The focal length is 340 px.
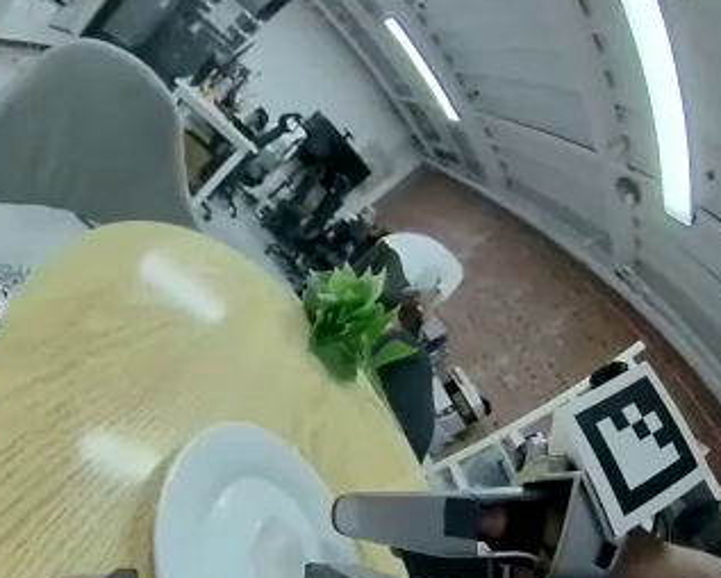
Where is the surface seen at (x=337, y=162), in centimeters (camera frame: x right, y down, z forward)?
(-27.1, -190.8, 545.7)

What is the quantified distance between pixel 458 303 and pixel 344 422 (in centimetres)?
376.5

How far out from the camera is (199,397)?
17.3 cm

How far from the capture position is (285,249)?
14.869 ft

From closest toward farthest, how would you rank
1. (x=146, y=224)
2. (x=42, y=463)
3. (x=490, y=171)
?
(x=42, y=463)
(x=146, y=224)
(x=490, y=171)

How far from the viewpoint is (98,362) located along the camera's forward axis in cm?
12.5

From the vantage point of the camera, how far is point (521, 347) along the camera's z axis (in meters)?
3.278

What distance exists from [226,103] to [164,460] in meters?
3.453

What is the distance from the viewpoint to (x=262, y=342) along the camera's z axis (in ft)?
0.967

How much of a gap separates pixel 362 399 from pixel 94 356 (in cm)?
38.3

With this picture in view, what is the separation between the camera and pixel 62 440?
8.5 centimetres

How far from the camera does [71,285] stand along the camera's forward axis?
0.457 feet

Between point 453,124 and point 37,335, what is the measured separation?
5.237 meters

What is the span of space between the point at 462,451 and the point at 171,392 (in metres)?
2.436

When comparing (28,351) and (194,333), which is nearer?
(28,351)

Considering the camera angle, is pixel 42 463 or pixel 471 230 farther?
pixel 471 230

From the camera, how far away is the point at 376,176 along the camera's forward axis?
585.8 cm

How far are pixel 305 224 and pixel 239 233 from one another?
2.503 ft

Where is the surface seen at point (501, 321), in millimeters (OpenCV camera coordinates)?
(1385, 272, 3560)

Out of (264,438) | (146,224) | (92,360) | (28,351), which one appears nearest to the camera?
(28,351)

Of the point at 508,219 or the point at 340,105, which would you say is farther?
the point at 340,105

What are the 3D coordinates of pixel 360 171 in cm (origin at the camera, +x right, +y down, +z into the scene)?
(5.2, -178.6, 559.3)

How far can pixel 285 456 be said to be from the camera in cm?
19.5
